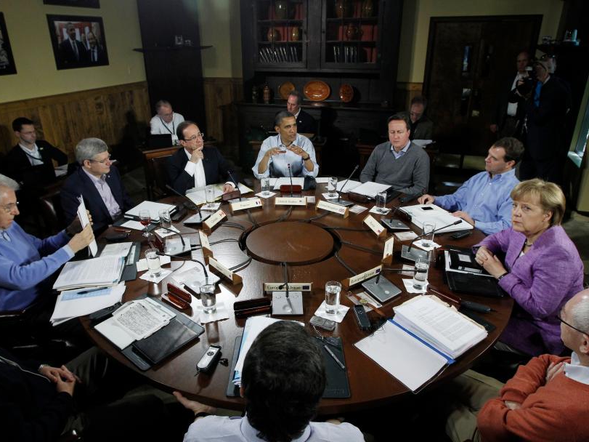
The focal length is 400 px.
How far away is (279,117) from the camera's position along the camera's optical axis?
3.43 meters

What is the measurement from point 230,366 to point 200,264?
72 centimetres

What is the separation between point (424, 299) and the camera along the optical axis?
1718 millimetres

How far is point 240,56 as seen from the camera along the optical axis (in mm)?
6369

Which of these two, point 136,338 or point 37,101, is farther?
point 37,101

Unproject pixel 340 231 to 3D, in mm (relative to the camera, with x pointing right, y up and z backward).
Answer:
(272, -62, -2385)

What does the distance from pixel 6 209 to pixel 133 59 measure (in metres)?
4.42

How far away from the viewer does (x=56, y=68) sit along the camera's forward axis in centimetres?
450

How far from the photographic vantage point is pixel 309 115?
5.34m

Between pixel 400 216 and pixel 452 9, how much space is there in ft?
14.5

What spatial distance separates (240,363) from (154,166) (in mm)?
2568

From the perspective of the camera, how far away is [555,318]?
1848 mm

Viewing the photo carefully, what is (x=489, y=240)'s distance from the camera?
2239mm

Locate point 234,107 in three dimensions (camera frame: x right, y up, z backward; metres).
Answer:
(-1.00, 1.88, -6.65)

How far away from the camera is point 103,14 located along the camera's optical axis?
16.5 ft

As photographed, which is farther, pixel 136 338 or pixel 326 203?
pixel 326 203

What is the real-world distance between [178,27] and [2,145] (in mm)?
2979

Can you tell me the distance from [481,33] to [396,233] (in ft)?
15.5

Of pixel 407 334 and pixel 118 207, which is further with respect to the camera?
pixel 118 207

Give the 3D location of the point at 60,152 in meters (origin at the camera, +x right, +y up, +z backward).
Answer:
(-2.52, 0.74, -4.23)

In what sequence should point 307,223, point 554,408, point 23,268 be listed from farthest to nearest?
point 307,223
point 23,268
point 554,408

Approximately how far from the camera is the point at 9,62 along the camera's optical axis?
156 inches

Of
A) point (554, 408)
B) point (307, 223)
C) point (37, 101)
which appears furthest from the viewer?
point (37, 101)
